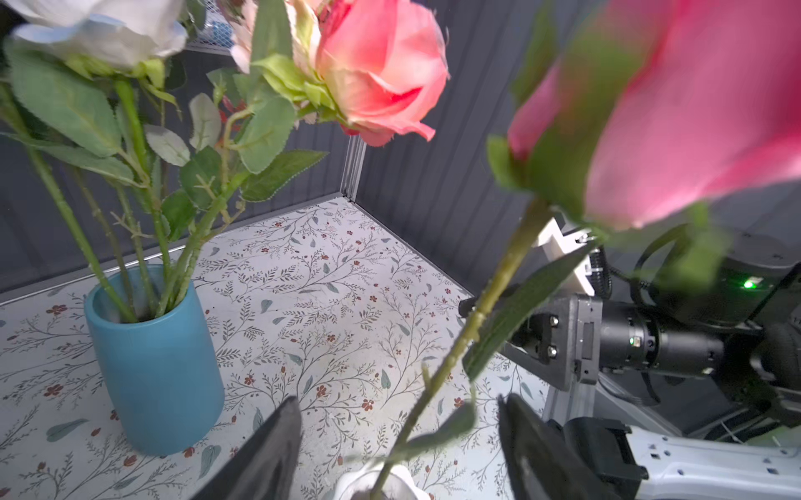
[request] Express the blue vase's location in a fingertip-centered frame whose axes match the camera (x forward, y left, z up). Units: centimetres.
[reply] (15.2, 21.4, -3.9)
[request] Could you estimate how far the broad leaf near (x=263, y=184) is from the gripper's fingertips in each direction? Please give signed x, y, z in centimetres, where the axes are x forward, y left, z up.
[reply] (8.1, 8.5, 8.9)
